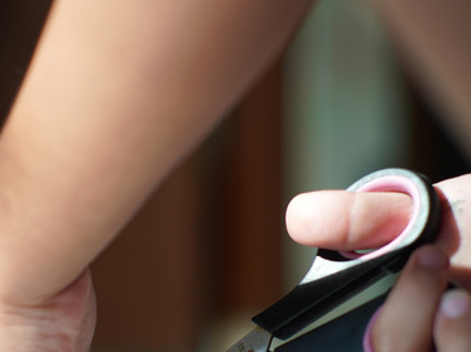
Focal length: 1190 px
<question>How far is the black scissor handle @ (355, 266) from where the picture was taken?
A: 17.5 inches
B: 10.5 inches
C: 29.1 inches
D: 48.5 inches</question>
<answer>A</answer>
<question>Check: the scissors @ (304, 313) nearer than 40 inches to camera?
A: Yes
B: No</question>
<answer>A</answer>
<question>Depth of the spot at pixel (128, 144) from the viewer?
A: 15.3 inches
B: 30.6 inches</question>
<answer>A</answer>
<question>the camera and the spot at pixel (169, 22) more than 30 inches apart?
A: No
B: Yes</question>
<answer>A</answer>
